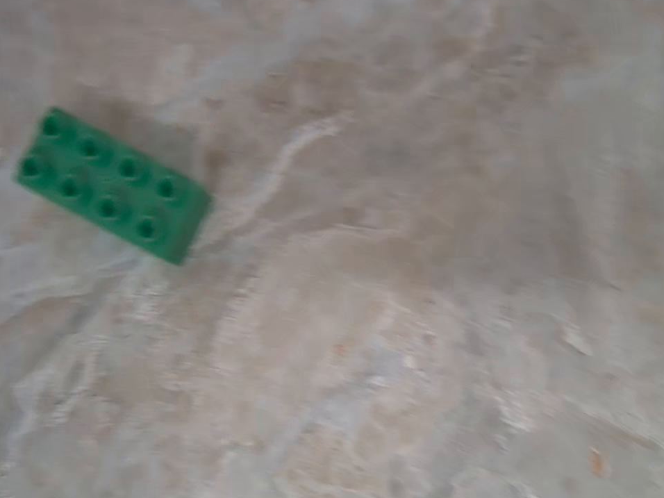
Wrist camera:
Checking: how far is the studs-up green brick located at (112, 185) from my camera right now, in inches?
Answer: ~7.9 inches
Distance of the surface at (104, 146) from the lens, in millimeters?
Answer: ~201 millimeters
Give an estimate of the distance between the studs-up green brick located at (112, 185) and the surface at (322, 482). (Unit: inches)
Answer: ~5.6 inches
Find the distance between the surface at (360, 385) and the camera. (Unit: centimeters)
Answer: ~20.1 centimeters
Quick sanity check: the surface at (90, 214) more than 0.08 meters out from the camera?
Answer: yes
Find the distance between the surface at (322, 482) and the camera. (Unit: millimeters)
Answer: ~195 millimeters
